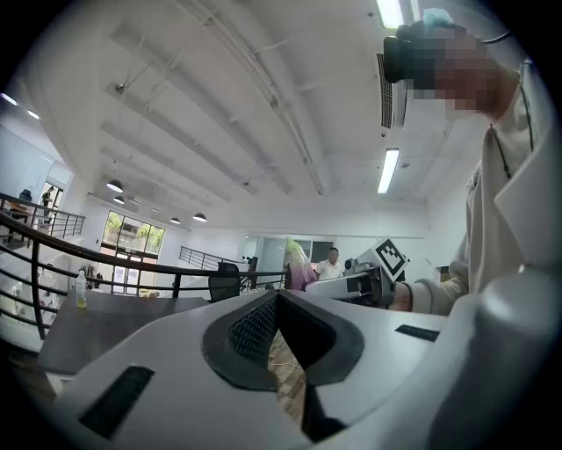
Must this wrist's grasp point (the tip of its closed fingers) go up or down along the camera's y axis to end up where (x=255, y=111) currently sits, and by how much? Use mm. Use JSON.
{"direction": "up", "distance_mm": 2107}

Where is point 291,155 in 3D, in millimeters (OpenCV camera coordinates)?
(330, -1615, 2925)

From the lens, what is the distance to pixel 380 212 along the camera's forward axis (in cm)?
295.6

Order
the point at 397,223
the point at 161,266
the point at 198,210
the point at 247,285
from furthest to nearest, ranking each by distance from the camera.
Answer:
the point at 198,210
the point at 397,223
the point at 247,285
the point at 161,266

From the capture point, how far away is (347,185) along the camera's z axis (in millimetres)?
3325

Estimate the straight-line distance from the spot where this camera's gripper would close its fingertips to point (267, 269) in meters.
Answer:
6.171

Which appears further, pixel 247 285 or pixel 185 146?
pixel 185 146

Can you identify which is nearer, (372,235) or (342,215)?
(372,235)

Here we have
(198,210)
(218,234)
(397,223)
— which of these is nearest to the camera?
(397,223)

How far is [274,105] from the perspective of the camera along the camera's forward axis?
1.628 m

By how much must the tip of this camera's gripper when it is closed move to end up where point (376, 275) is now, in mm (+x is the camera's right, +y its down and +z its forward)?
(148, 30, 64)

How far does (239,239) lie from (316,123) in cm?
470.2

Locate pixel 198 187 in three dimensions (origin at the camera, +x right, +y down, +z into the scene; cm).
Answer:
(-321.9, -144.0, 481.5)

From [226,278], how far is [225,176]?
3.692 meters

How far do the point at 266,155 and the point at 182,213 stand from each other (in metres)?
6.161

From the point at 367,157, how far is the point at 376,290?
3123 millimetres

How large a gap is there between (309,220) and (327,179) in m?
1.270

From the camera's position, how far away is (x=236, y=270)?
1666mm

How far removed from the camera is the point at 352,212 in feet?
10.891

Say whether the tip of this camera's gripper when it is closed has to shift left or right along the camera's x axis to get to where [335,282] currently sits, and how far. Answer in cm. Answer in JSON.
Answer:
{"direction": "right", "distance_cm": 7.2}

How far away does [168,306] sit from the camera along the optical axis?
78.5 cm

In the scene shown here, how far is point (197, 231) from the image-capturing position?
666.0cm

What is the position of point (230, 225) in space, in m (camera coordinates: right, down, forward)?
(-2.028, 0.104, 5.442)

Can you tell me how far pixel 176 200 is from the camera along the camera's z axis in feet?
18.918

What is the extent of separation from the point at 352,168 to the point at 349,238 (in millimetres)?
1755

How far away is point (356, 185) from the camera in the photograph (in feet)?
10.514
